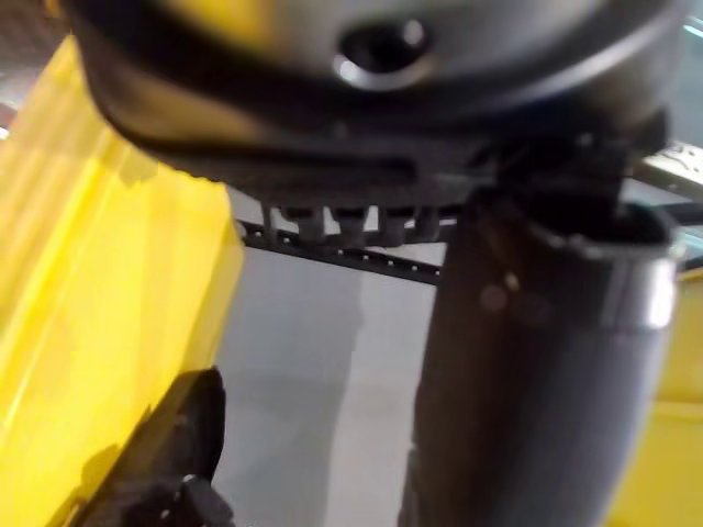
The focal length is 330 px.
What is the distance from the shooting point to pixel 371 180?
0.063m

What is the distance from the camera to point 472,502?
6.2cm

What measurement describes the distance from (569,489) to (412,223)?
6.3 cm

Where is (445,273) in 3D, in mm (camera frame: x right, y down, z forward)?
(15, -1, 63)

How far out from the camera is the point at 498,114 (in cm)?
4.6

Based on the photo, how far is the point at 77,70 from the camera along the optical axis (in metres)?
0.175

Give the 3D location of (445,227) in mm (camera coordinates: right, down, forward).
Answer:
(20, -13, 82)

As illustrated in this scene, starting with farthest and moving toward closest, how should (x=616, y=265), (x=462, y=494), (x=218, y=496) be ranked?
(x=218, y=496) > (x=462, y=494) > (x=616, y=265)

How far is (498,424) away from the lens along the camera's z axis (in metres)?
0.055

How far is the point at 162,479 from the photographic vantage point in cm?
18.3

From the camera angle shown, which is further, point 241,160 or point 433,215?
point 433,215

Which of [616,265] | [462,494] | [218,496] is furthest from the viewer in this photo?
[218,496]

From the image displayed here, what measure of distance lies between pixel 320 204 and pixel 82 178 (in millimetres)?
171

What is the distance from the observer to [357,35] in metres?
0.041

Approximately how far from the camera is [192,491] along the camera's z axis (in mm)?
190

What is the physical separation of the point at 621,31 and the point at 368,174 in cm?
3.9

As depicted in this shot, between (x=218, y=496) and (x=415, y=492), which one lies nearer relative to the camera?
(x=415, y=492)

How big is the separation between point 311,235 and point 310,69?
73 mm

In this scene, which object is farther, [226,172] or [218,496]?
[218,496]

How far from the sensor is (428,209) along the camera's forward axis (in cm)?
7.5

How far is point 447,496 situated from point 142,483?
0.186 meters

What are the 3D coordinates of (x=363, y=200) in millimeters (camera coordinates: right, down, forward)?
(-1, -18, 73)
